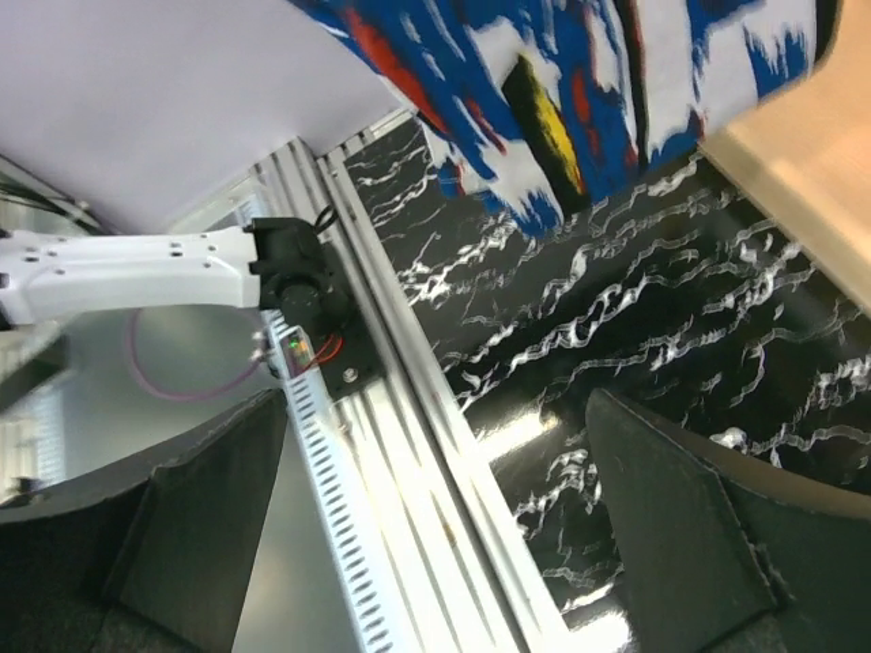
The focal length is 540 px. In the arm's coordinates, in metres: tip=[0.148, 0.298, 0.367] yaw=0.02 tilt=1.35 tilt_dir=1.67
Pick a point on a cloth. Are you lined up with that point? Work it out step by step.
Cloth: at (546, 101)
Going straight down, the gripper lands at: (586, 529)
Offset right in the picture ≈ 0.036 m, ignoring height (the point only appears left of the landing spot because of the viewpoint)
Offset up in the picture ≈ 0.195 m
Picture right, in the arm's axes = (cos(yaw), sin(yaw)) = (cos(0.02), sin(0.02)) = (1.000, 0.020)
Picture up, in the arm's axes = (-sin(yaw), cos(yaw)) = (-0.020, 1.000)
Move = offset right × picture right + offset up × picture up = 0.036 × (1.000, 0.020) + 0.195 × (-0.020, 1.000) = (0.032, 0.196) m
Goal = tip + move = (0.148, 0.298) + (0.032, 0.196) = (0.180, 0.494) m
Distance to move = √(0.032² + 0.196²) = 0.199 m
Lined up (within 0.02 m)? 0.199 ≥ 0.02, so no
